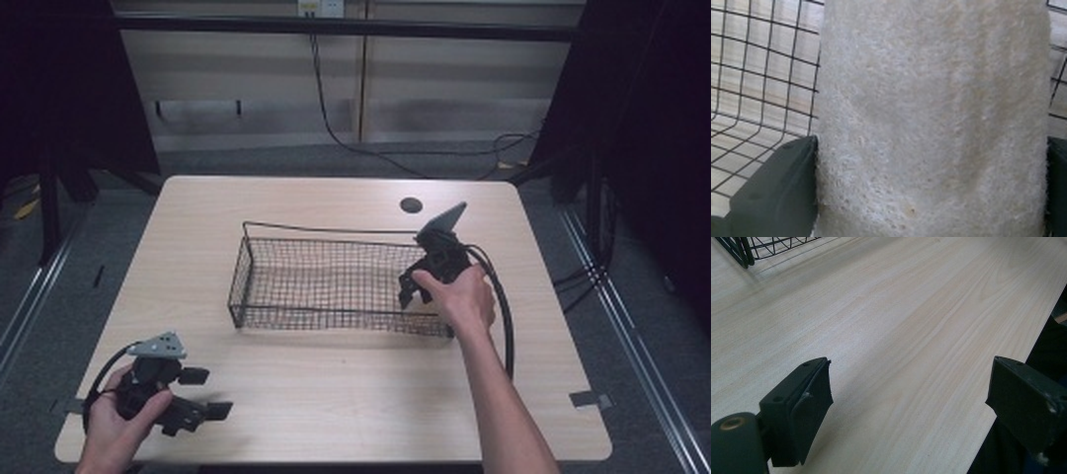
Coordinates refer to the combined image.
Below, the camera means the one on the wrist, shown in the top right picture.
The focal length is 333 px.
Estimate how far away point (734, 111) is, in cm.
17.5
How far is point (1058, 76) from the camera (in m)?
0.133
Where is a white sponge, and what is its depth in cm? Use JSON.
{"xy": [930, 130], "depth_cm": 7.0}
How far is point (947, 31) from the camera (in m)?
0.066
